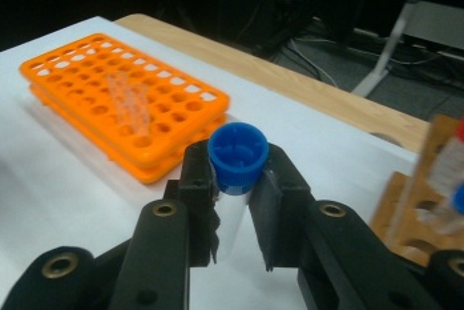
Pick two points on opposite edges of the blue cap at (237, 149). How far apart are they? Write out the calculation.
True span ≈ 1.9 cm
Opposite edges: (228, 124), (252, 185)
Apparent span = √((252 - 228)² + (185 - 124)²) = 66 px
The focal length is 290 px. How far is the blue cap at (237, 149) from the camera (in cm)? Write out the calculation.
Distance = focal length × true span / apparent span = 290 × 1.9 / 66 = 8.3 cm
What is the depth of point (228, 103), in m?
0.30
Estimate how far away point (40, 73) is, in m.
0.35
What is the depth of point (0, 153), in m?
0.32
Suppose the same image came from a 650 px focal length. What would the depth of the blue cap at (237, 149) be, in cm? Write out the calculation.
Distance = focal length × true span / apparent span = 650 × 1.9 / 66 = 18.7 cm
